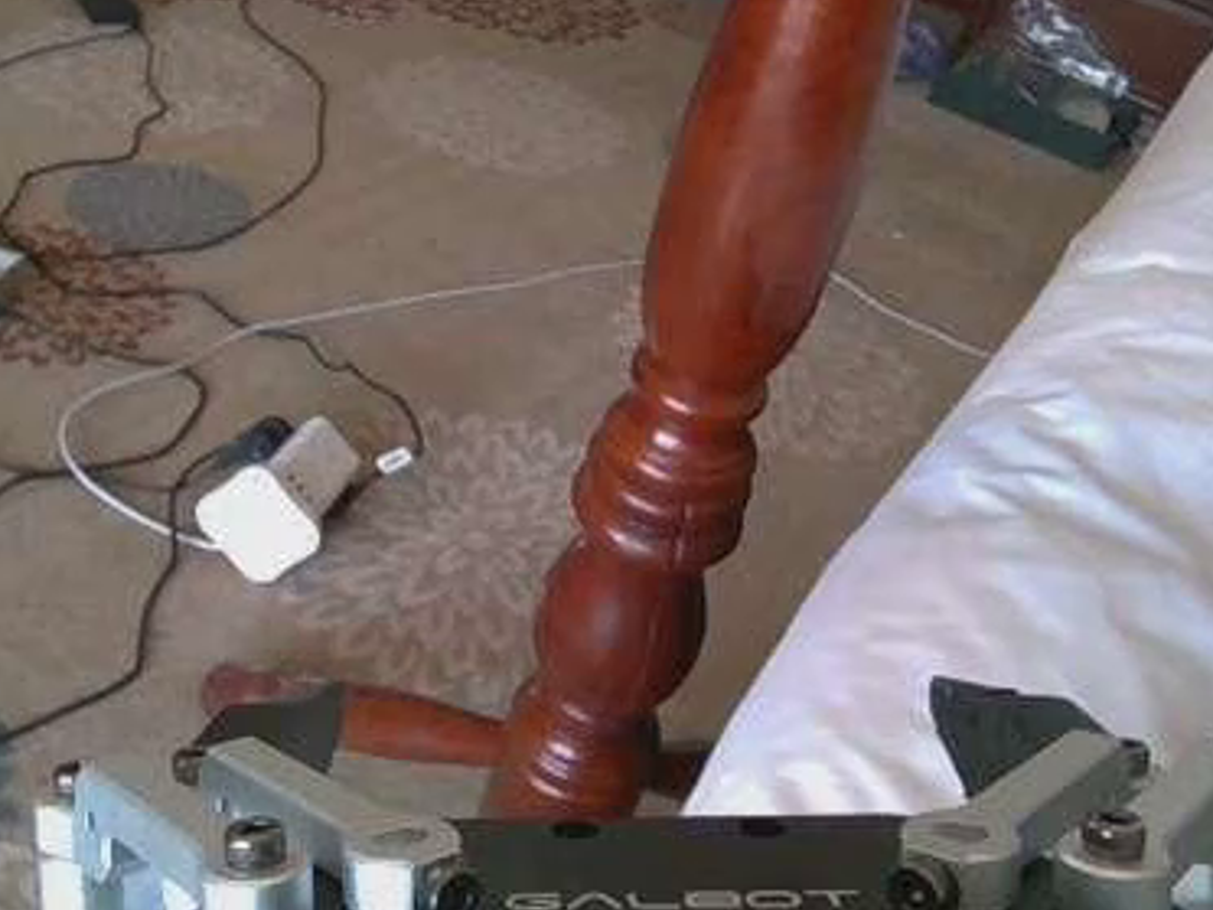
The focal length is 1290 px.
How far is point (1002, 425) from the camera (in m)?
0.600
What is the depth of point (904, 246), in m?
2.214
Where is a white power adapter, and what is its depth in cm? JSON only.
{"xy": [282, 503], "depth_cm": 121.2}
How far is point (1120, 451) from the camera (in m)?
0.577
